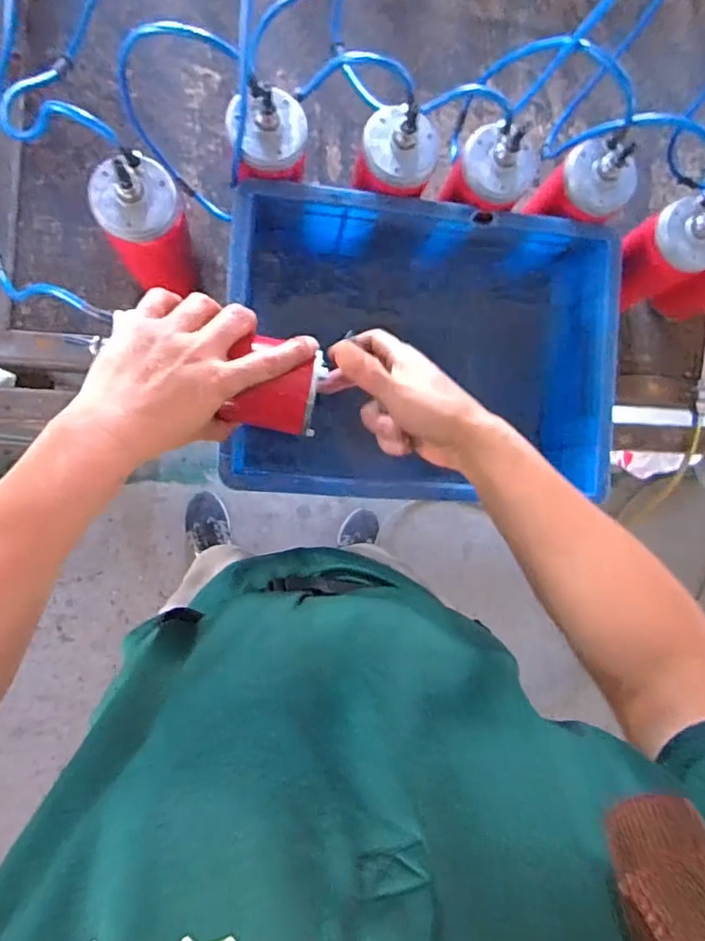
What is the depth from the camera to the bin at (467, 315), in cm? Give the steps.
Opposite edges: (226, 292), (619, 292)
Actual span across the line of sight ≈ 42.1 cm
Apparent span = 619 - 226 = 393 px
Focal length ≈ 540 px
Distance = focal length × actual span / apparent span = 540 × 42.1 / 393 = 57.8 cm
